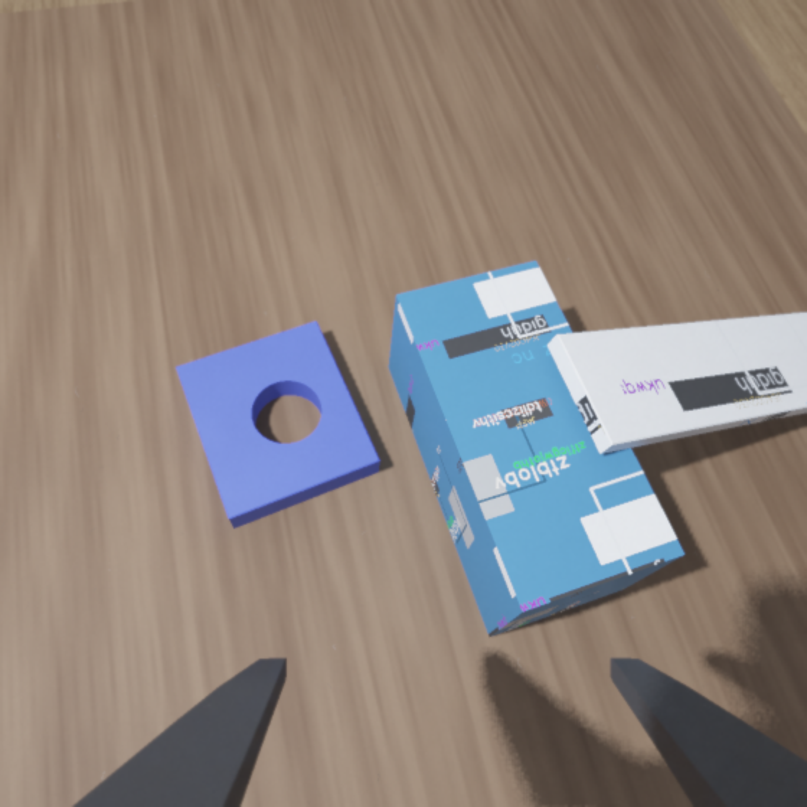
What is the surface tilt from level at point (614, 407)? 18 degrees
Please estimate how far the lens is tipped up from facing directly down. 26 degrees
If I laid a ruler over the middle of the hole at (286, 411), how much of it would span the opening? 0.030 m
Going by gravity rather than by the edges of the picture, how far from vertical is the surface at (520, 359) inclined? 90 degrees
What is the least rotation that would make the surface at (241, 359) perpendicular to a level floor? 90 degrees
